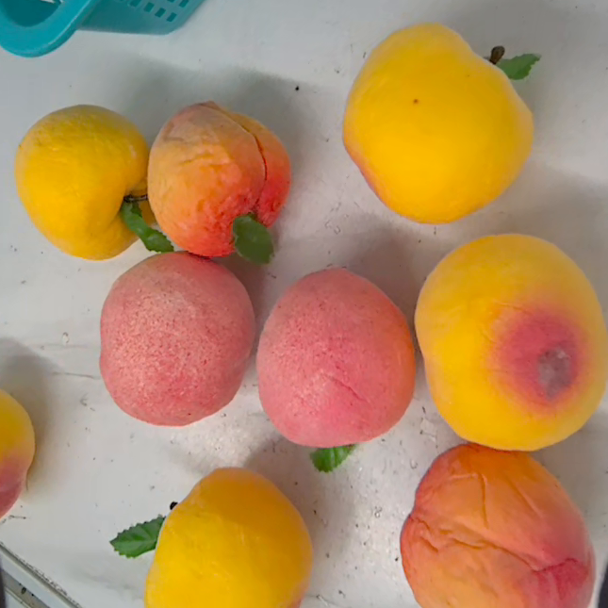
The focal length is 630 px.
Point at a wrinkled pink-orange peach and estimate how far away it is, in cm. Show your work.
Position in the image: (221, 172)
Endpoints: (183, 249), (245, 115)
Size in the image = √((245 − 183)² + (249 − 115)²) = 148 px
Actual size ≈ 6.7 cm
Depth = focal length × actual size ÷ size in the image = 630 × 6.7 ÷ 148 = 28.5 cm
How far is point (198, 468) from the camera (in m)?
0.356
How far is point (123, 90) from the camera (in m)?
0.394
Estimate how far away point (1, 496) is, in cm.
36.4
